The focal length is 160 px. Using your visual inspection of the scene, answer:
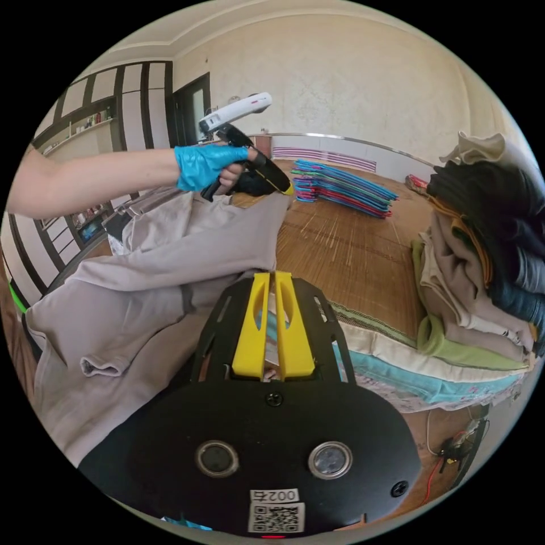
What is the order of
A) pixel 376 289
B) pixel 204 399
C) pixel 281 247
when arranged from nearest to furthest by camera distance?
pixel 204 399 < pixel 376 289 < pixel 281 247

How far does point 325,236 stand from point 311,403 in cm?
63.9

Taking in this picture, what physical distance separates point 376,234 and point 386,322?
49.8cm

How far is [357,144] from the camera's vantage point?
225.9cm

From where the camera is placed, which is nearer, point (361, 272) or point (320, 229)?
point (361, 272)

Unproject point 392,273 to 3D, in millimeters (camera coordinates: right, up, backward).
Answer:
(420, 6, -472)

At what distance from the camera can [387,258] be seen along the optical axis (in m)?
0.536

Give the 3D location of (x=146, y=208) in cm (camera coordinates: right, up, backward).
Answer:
(-76.4, 40.5, -71.8)

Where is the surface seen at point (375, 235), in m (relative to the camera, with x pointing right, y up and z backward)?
(0.491, 0.194, -0.661)

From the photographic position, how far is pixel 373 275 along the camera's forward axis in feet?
1.526

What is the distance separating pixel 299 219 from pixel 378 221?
0.507 meters

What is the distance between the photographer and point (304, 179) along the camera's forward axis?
2.691ft

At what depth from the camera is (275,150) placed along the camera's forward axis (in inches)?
118.40

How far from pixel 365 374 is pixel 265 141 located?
13.154ft

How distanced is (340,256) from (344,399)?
1.759 ft

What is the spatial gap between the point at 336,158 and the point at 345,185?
2.793 metres

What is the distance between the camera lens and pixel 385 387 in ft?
1.117

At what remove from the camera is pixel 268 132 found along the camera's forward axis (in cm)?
278.2

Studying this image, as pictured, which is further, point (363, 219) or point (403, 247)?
point (363, 219)

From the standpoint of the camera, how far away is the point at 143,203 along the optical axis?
33.12 inches

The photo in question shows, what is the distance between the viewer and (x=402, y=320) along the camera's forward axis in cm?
34.6

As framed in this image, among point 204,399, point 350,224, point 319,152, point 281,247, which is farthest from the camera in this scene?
point 319,152

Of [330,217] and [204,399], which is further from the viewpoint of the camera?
[330,217]
